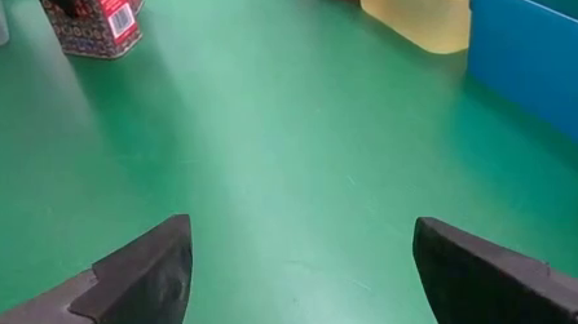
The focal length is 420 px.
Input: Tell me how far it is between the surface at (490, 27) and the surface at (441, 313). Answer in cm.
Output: Looks like 22.0 centimeters.
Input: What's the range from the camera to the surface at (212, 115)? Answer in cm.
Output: Maybe 28.6 centimeters.
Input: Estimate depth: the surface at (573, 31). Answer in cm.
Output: 21.4 centimeters from the camera.
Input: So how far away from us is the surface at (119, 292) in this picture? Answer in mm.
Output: It's roughly 64 millimeters from the lens.
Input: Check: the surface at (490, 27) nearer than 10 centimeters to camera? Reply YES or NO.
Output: NO
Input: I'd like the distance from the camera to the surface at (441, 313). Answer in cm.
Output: Estimated at 9.7 centimeters.
